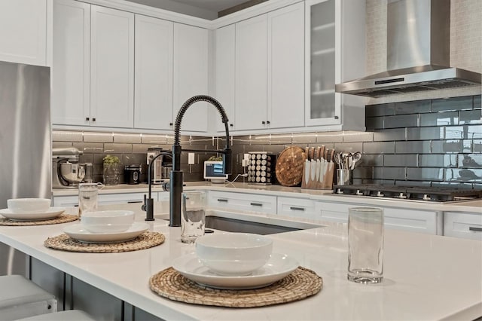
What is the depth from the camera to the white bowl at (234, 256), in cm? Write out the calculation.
Edge pixels: (195, 252), (272, 252)
Actual size parallel to the image plane ~ 14.7 cm
Size in pixels = 272 - 195 = 77 px
Focal length ~ 500 px
Distance from the camera = focal length * actual size / size in pixels = 500 * 14.7 / 77 = 95.5 cm
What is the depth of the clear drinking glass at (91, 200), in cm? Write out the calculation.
Edge pixels: (79, 183), (79, 218)
Actual size parallel to the image plane ~ 13.3 cm
Size in pixels = 218 - 183 = 35 px
Distance from the camera = focal length * actual size / size in pixels = 500 * 13.3 / 35 = 190.0 cm
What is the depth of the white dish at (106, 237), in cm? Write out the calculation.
Edge pixels: (63, 232), (147, 229)
Actual size parallel to the image plane ~ 24.5 cm
Size in pixels = sqrt((147 - 63)**2 + (232 - 229)**2) = 84 px
Distance from the camera = focal length * actual size / size in pixels = 500 * 24.5 / 84 = 145.8 cm
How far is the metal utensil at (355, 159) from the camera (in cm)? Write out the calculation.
Edge pixels: (356, 151), (352, 169)
Actual size parallel to the image plane ~ 15.3 cm
Size in pixels = sqrt((356 - 352)**2 + (169 - 151)**2) = 18 px
Distance from the camera = focal length * actual size / size in pixels = 500 * 15.3 / 18 = 425.0 cm
